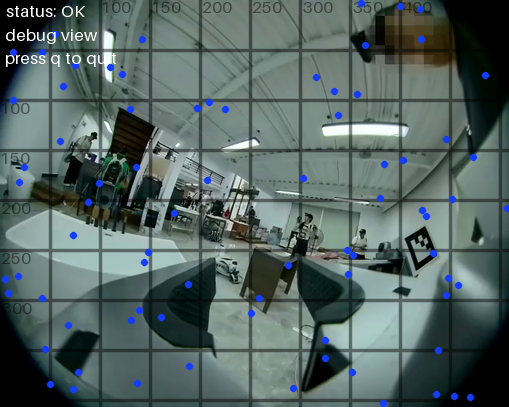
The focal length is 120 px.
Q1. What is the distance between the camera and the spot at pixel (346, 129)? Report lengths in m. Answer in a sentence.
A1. I'd say 1.24 metres.

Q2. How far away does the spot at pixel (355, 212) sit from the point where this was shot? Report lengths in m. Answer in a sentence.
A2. It's roughly 3.98 metres from the lens.

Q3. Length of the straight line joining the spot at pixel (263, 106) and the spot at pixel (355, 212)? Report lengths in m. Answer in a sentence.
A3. I get 4.85 metres.

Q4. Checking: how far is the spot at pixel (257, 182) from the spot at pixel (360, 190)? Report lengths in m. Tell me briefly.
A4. Looks like 3.74 metres.

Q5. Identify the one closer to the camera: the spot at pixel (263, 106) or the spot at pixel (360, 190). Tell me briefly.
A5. Going with the spot at pixel (263, 106).

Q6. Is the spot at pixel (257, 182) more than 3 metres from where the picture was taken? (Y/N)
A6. Y

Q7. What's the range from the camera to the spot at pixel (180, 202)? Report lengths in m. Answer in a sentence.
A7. It's about 3.43 metres away.

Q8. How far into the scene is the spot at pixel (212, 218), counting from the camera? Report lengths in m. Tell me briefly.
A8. 3.84 metres from the camera.

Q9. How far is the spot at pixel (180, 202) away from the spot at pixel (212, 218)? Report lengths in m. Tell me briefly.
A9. About 1.16 metres apart.

